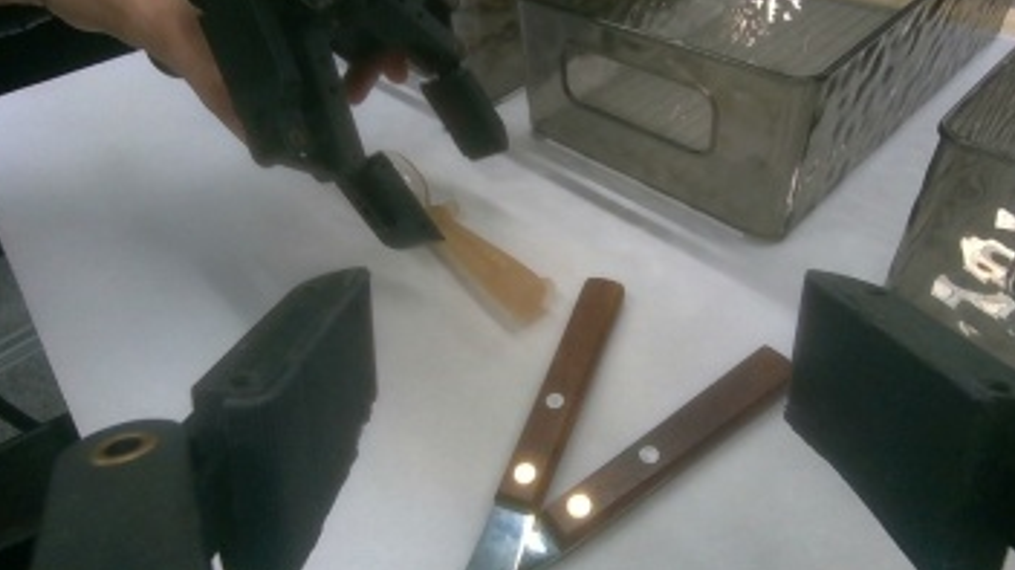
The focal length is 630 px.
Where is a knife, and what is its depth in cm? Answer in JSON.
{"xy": [750, 386], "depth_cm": 20.5}
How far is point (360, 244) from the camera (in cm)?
29.2
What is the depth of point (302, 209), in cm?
31.6
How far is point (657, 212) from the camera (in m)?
0.29
